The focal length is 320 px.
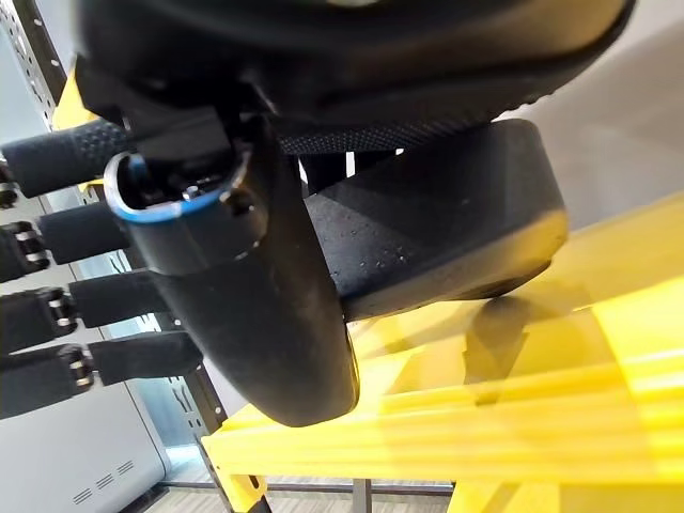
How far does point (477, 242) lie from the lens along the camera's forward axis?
0.08 metres

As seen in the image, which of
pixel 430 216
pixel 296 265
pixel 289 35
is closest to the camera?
pixel 289 35

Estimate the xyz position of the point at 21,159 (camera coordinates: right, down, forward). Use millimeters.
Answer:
(-93, -31, 92)

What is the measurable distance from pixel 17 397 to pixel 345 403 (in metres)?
0.11

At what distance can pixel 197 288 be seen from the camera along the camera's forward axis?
57mm

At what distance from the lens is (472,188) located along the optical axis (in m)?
0.08

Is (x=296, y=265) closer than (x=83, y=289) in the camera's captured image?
Yes

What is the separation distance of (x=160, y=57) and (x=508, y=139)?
0.08 m

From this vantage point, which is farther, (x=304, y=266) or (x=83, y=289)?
(x=83, y=289)

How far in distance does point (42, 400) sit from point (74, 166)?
0.08m

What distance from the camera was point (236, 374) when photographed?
7.0cm

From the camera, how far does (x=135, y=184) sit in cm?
5.6

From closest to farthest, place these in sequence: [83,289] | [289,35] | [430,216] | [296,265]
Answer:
[289,35] < [296,265] < [430,216] < [83,289]

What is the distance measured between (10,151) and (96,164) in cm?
2.7

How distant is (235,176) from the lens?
52 mm

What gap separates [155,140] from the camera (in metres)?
0.05

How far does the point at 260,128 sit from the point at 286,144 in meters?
0.03

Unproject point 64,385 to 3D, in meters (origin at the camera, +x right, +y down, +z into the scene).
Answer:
(-0.097, 0.041, 0.113)

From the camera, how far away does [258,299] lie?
0.199 feet

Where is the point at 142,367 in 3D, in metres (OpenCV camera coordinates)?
(-0.073, 0.037, 0.119)

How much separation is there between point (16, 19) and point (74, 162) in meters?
0.73

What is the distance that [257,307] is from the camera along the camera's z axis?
2.41 inches

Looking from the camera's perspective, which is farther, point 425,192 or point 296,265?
point 425,192
